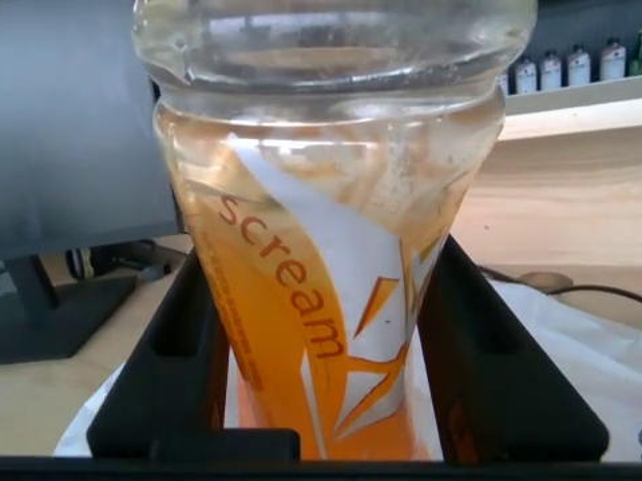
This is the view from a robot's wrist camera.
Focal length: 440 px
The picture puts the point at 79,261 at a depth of 25.1 in.
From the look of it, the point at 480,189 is 17.8 in from the camera.
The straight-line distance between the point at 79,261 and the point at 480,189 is 22.2 in.
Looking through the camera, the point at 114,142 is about 16.6 in away.
